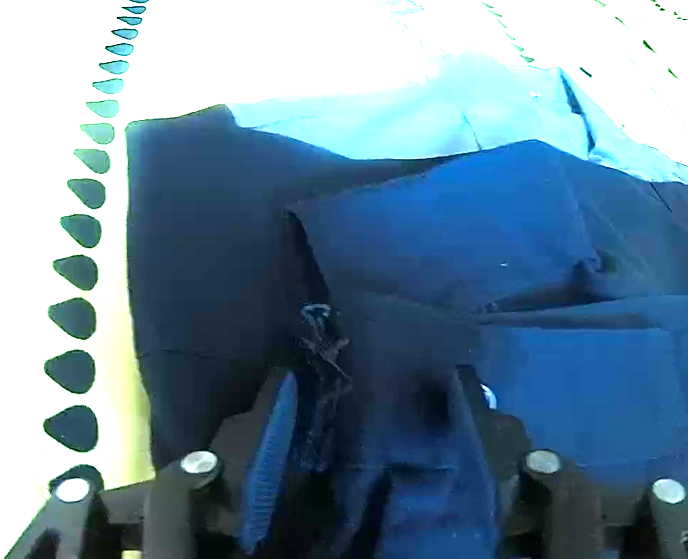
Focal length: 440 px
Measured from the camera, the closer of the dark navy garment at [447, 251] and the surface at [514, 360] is the surface at [514, 360].
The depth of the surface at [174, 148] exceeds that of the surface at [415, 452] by 3.7 cm.
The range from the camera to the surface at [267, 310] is 12.8 cm.
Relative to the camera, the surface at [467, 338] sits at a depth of 13.0 cm.
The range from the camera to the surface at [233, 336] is 12.1 cm.
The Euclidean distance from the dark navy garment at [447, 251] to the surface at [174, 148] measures 10.8 cm.
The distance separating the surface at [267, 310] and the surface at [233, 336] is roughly 1.3 cm.
